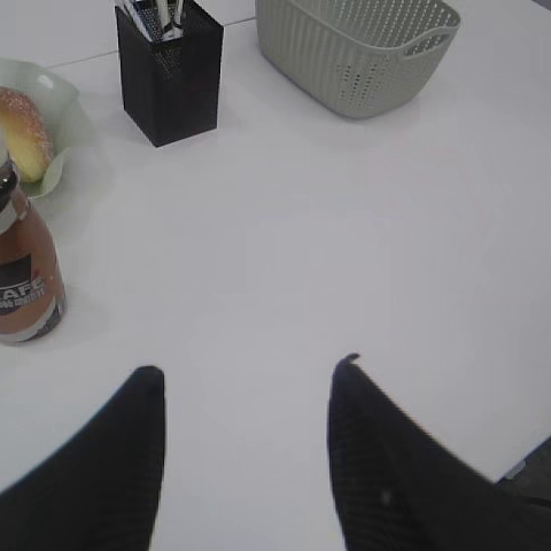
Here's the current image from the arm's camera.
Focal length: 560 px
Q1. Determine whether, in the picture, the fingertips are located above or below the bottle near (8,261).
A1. below

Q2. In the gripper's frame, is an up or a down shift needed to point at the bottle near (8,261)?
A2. down

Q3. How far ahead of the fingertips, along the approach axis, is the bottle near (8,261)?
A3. 21.6 cm

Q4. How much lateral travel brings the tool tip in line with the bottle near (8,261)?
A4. 14.1 cm to the left

